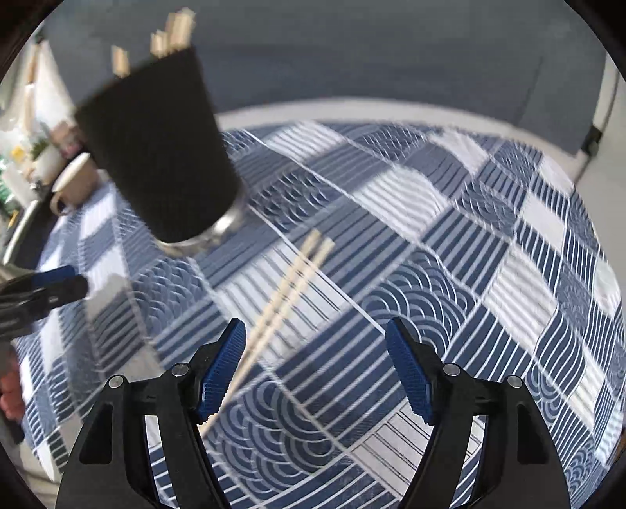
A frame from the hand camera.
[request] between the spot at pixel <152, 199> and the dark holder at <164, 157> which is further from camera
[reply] The spot at pixel <152, 199> sits farther back.
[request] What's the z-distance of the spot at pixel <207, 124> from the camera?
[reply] Roughly 144 mm from the viewpoint.
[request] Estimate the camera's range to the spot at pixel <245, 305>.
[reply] About 171 mm.
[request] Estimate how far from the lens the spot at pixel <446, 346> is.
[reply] Looks like 142 mm.
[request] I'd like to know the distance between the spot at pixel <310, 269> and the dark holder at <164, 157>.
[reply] Just about 135 mm.
